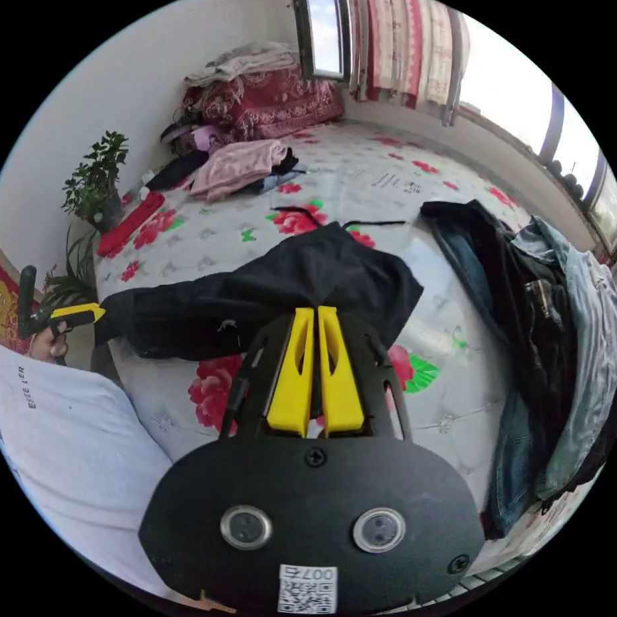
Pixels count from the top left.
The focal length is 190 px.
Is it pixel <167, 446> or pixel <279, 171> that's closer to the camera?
pixel <167, 446>

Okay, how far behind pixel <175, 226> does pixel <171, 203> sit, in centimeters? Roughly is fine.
roughly 9 centimeters

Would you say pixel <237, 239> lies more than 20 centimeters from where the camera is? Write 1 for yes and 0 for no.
1

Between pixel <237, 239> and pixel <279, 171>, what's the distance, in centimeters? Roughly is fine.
roughly 30 centimeters

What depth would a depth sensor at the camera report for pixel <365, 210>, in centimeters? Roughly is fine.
roughly 48 centimeters

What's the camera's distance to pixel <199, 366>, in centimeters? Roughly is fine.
roughly 30 centimeters

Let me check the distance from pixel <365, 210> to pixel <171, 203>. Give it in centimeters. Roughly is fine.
roughly 76 centimeters

